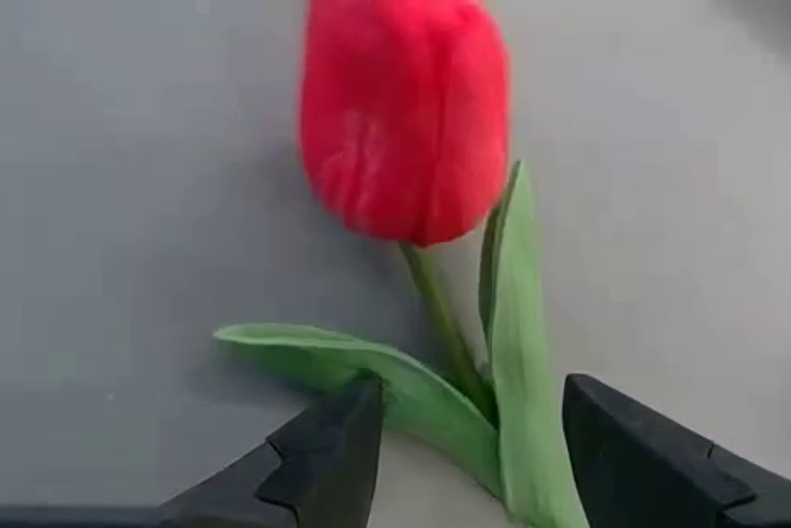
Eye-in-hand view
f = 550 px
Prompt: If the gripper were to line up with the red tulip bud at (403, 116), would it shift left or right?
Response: left

